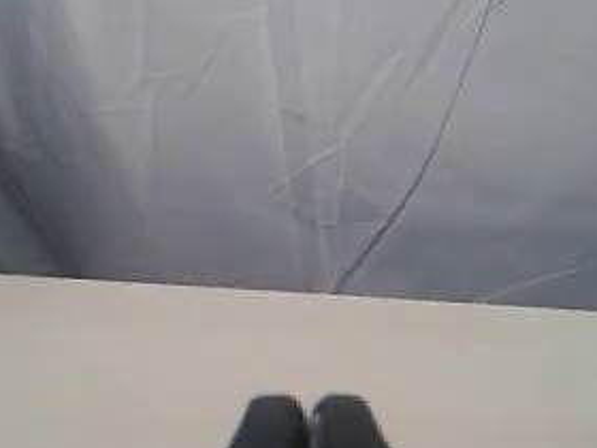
Input: What depth does the camera see point column 58, row 171 at, in cm? Reply in plain English.
Output: In camera coordinates, point column 58, row 171 has a depth of 83.8 centimetres.
Input: Depth of point column 82, row 240 from the viewer, in cm? Reply in plain English.
Output: Looking through the camera, point column 82, row 240 is about 86.0 centimetres away.
Input: What depth would a depth sensor at the camera report for point column 561, row 259, in cm? Reply in plain English.
Output: From the lens, point column 561, row 259 is about 82.7 centimetres away.
Input: depth of point column 33, row 229
(in cm) Reply in plain English.
Output: From where the picture was taken, point column 33, row 229 is about 88.5 centimetres away.
Input: For this image, determine the depth of point column 563, row 165. (in cm) Reply in plain English.
Output: The depth of point column 563, row 165 is 80.0 centimetres.
Input: Camera distance of point column 67, row 250, in cm? Reply in plain English.
Output: Relative to the camera, point column 67, row 250 sits at a depth of 87.4 centimetres.
